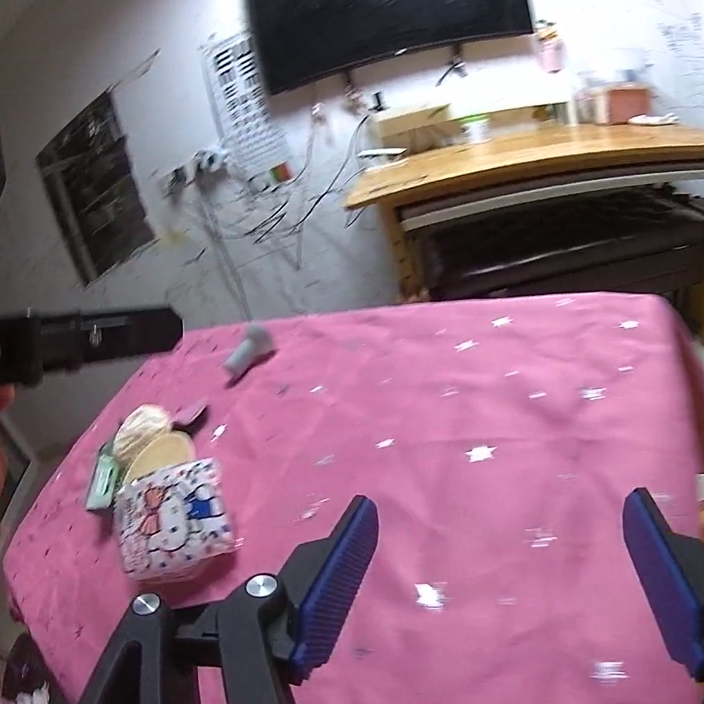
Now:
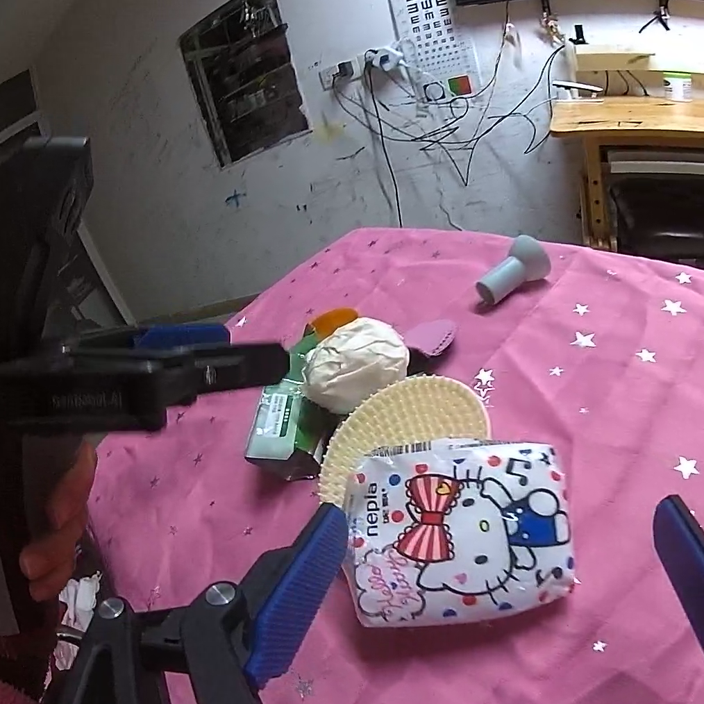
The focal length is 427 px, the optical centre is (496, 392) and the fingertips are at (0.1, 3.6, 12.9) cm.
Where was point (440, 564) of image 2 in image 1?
[155, 535]
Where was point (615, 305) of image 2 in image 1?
[311, 357]
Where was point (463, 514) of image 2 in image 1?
[165, 505]
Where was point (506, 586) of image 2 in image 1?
[187, 544]
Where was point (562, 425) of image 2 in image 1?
[253, 451]
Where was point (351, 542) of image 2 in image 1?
[121, 533]
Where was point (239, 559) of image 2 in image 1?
[92, 583]
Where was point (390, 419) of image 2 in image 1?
[144, 464]
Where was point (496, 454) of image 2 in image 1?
[182, 469]
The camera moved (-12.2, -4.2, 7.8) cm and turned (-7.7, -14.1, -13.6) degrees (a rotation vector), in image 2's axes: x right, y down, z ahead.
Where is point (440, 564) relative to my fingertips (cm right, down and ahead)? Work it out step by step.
In image 1: (155, 535)
Lens distortion: too large to triangulate
Depth ~ 12.4 cm
Right of the camera ~ -1.7 cm
Down from the camera ~ 5.3 cm
Offset = (right, down, depth) - fingertips = (-1.7, 5.3, 12.4) - (0.1, 3.6, 12.9) = (-1.8, 1.7, -0.5) cm
Between the fingers? maybe
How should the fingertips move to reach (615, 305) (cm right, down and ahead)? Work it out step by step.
In image 1: (311, 357)
Lens distortion: too large to triangulate
Depth ~ 25.3 cm
Right of the camera ~ 7.4 cm
Down from the camera ~ -5.4 cm
Offset = (right, down, depth) - fingertips = (7.4, -5.4, 25.3) - (0.1, 3.6, 12.9) = (7.3, -9.0, 12.4) cm
Between the fingers? no
